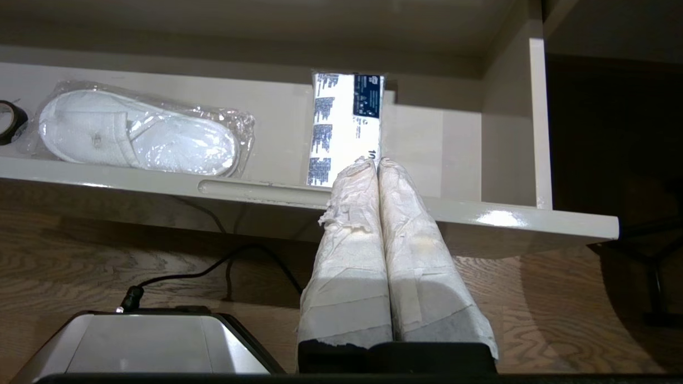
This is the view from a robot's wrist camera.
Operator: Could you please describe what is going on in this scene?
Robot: A gripper with two fingers wrapped in whitish tape is reaching over an open, light-coloured drawer. Inside are white slippers in clear plastic and a white and blue packet near the fingertips. Below the drawer there is a wood-patterned floor, along with a grey and black device and a black cable.
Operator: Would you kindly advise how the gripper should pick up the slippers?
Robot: Please grip the slippers gently through their clear wrapping, taking care not to tear the plastic.
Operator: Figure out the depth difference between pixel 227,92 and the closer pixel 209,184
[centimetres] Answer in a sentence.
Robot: Pixel 227,92 is 25.2 cm farther back.
